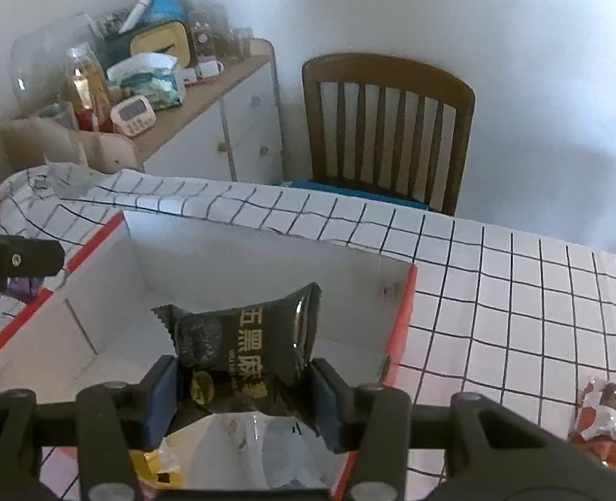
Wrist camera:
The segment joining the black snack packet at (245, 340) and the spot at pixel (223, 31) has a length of 42.6 inches.
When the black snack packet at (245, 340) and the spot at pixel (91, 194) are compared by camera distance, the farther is the spot at pixel (91, 194).
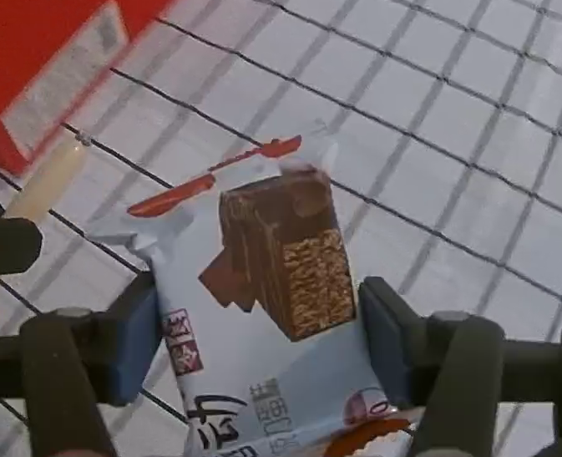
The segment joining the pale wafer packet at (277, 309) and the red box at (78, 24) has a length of 9.3 inches.
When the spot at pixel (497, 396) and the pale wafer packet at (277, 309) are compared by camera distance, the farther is the pale wafer packet at (277, 309).
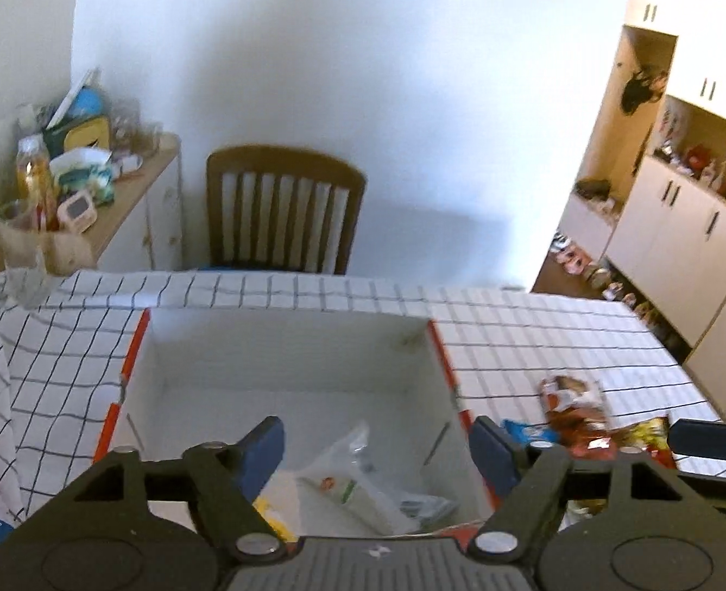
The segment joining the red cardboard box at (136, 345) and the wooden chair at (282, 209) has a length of 34.6 inches.
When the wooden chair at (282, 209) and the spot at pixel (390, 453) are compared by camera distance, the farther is the wooden chair at (282, 209).
